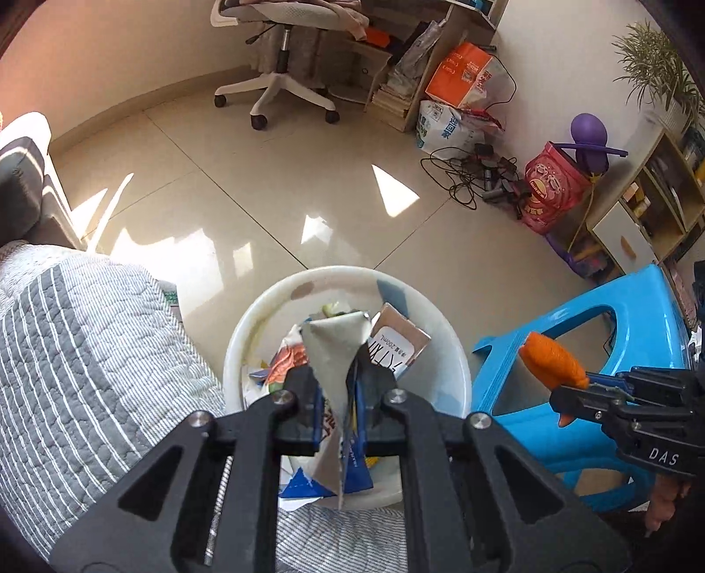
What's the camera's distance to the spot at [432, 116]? 968 millimeters
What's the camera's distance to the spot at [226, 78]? 1115 millimeters
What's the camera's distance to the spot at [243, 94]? 1063 millimeters
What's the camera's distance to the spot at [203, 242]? 570 millimeters
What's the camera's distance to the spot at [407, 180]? 885 millimeters
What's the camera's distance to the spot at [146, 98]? 856 millimeters
